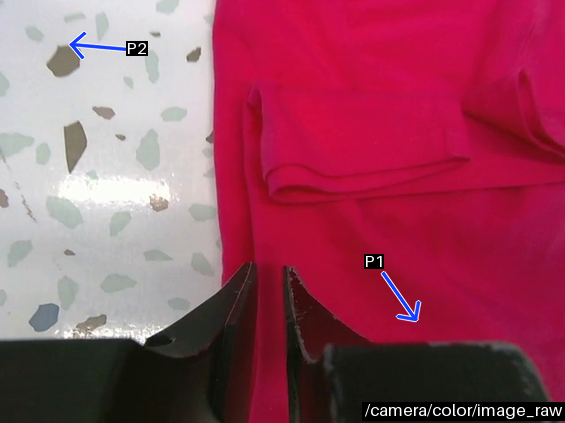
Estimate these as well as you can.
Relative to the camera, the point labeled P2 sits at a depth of 18.1 cm.
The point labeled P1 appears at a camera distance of 18.7 cm.
